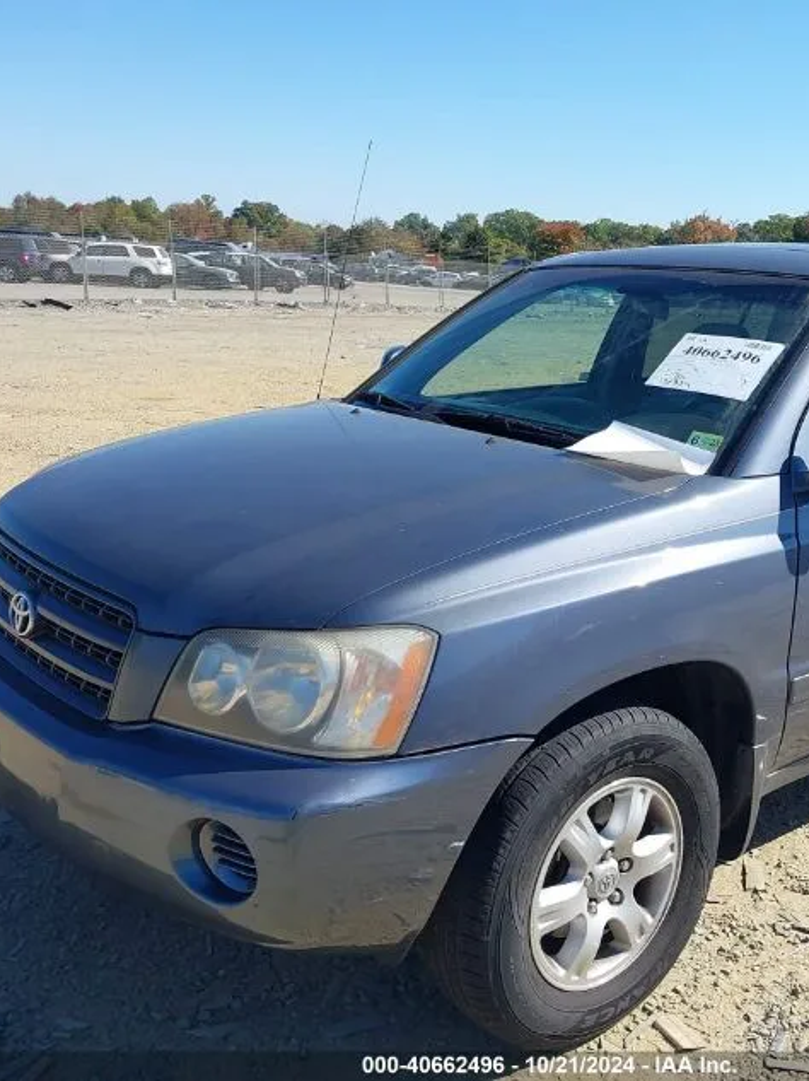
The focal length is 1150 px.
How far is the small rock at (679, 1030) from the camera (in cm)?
281.3
